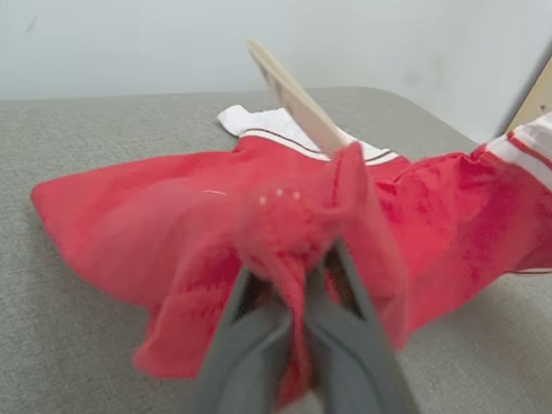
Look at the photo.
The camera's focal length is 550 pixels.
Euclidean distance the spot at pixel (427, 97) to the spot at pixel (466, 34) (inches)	5.7
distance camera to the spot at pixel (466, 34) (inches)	42.5
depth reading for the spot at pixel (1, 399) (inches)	9.0
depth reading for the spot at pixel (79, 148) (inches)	15.7
